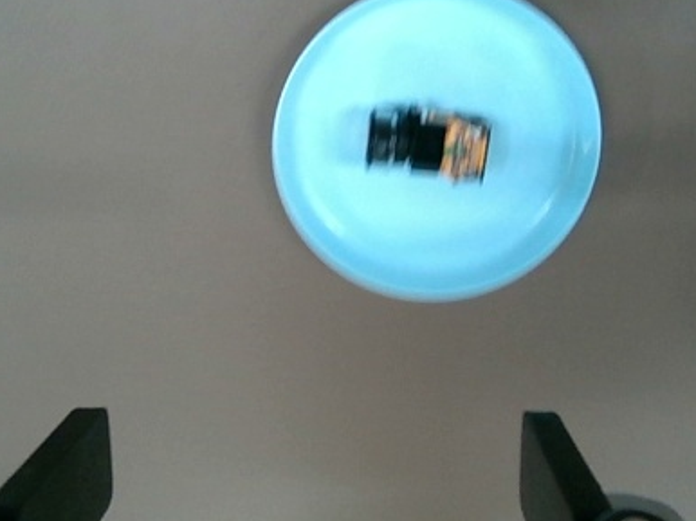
To point my fingers straight at the switch @ [430, 143], up or down in my image? Tell me briefly. In the picture, up.
Sideways, where's the switch @ [430, 143] compared to the fingertips? Tell me briefly. 1.9 inches right.
Teleop check — nudging the hand 20 inches forward, would it still be short of the switch @ [430, 143]? No.
